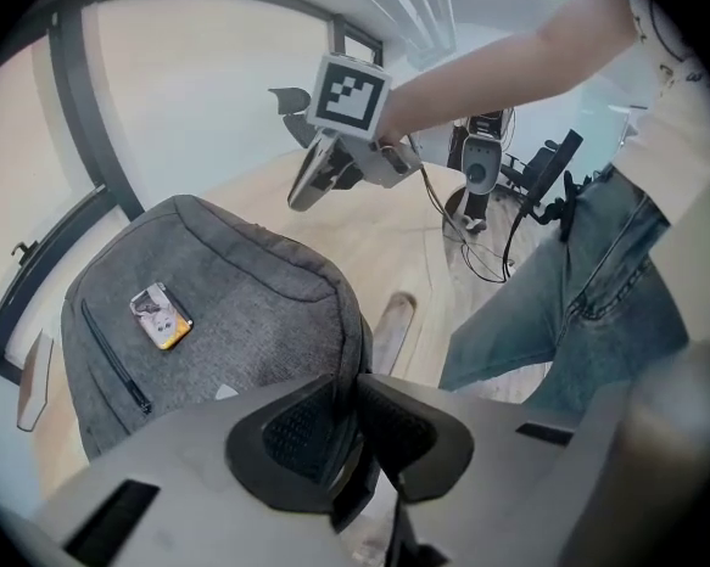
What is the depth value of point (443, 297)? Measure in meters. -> roughly 0.213 meters
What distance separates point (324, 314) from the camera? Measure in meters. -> roughly 0.153 meters
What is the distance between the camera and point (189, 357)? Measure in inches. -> roughly 4.9 inches
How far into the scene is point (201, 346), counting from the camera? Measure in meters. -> roughly 0.133 meters
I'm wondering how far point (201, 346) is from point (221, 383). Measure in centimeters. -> roughly 4.4 centimeters
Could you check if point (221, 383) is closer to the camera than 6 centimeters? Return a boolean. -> false
